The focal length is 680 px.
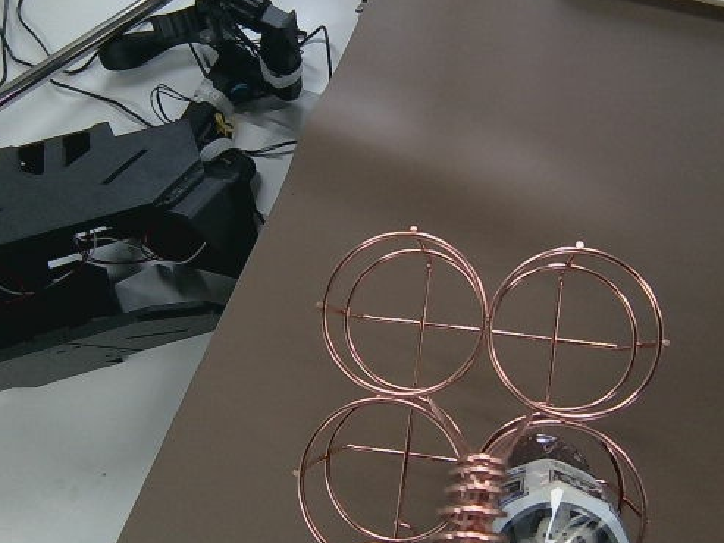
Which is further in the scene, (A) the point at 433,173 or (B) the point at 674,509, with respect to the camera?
(A) the point at 433,173

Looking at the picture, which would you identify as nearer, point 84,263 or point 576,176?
point 576,176

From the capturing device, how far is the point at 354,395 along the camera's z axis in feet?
1.752

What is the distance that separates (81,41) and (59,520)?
475 mm

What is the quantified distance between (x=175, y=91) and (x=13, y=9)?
0.234 meters

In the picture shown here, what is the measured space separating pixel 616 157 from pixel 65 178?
1.462 ft

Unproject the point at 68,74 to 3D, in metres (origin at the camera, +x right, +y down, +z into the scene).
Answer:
(-0.315, -0.213, 0.757)

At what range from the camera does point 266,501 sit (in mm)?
533

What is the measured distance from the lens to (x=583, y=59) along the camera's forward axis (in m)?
0.542

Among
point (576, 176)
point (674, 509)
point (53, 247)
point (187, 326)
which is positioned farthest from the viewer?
point (53, 247)

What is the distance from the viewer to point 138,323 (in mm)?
542

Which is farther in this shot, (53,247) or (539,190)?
(53,247)

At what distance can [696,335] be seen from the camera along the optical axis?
1.605 ft

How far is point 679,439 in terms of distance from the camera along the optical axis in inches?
18.91

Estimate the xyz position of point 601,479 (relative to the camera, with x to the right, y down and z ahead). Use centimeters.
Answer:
(17.4, 15.1, 48.6)

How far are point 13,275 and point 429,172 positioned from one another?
371 mm

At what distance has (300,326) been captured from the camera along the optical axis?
1.809ft

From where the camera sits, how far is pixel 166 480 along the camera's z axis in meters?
0.552

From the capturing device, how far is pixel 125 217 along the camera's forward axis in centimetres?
54.6

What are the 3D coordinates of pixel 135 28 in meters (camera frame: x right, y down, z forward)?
(-0.231, -0.250, 0.719)

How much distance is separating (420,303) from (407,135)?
0.139 meters

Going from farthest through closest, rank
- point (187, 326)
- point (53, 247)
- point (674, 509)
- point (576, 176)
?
point (53, 247) > point (187, 326) > point (576, 176) > point (674, 509)

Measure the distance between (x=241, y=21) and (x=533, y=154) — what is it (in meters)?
0.284
